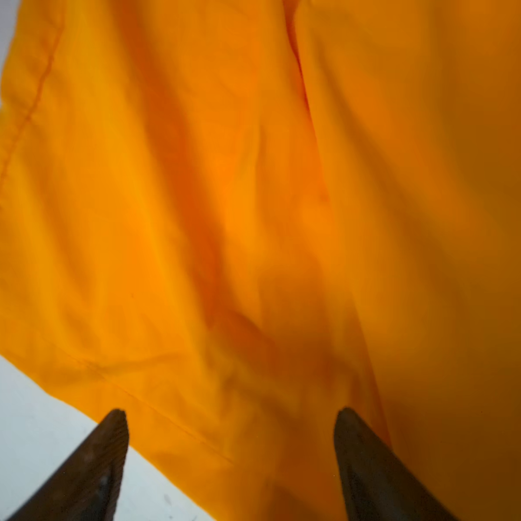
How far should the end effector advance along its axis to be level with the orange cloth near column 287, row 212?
Roughly 67 millimetres.
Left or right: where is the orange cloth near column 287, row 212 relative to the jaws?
Right.
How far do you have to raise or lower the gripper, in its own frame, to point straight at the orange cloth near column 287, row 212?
Up by 44 millimetres.
